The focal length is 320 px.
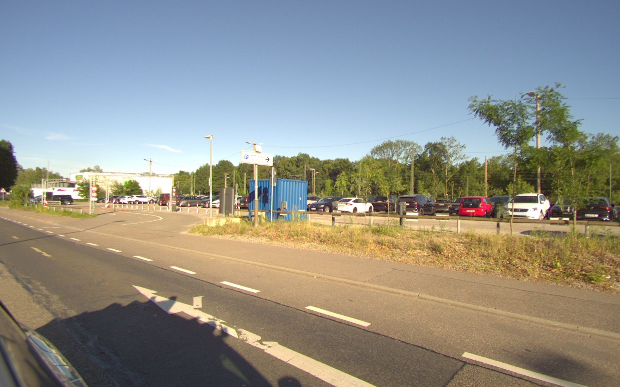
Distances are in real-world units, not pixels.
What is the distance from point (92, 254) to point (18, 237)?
5.90 meters

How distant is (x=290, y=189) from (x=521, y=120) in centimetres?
1071

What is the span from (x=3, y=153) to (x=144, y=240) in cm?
9454

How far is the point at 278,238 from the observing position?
11.1 meters

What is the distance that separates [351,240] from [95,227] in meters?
15.3

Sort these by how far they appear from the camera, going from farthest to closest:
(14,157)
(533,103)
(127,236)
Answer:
(14,157)
(127,236)
(533,103)

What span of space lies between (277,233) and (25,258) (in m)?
7.09

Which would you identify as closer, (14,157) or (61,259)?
(61,259)

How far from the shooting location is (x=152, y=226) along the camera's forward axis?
57.1 feet

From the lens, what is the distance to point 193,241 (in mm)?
11255

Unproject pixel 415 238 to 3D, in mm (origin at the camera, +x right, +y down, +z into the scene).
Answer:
(3005, 1234, 8779)

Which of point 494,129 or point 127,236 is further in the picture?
point 127,236

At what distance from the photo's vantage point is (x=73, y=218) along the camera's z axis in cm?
2334

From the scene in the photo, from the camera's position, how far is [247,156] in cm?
1314

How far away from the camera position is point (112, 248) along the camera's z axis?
31.4 feet

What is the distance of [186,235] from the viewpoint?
42.3 ft

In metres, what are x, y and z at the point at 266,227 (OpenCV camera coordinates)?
(-1.50, 1.36, 12.64)

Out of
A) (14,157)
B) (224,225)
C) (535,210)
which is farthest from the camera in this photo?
(14,157)

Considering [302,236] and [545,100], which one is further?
[302,236]

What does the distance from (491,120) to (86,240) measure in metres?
14.0

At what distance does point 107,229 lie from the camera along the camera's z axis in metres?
16.4

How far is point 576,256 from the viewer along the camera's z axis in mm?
6478

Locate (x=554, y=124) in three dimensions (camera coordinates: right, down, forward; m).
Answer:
(6.37, -1.69, 8.22)
